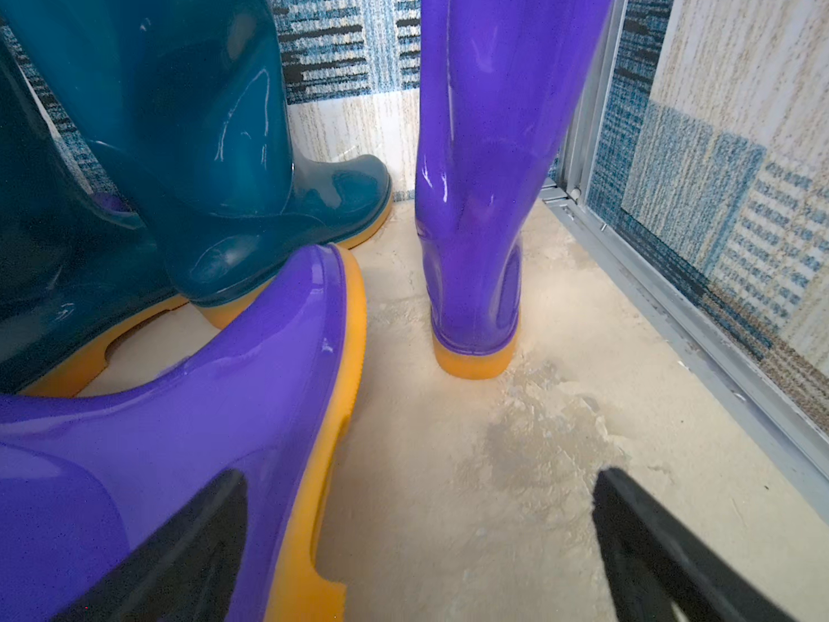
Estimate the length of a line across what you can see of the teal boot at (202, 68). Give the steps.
Actual size ≈ 14.3 cm
Endpoints: (87, 140), (274, 24)
Size in pixels = √((274 - 87)² + (140 - 24)²) = 220 px
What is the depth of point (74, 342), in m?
0.263
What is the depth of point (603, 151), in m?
0.452
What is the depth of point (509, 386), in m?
0.254
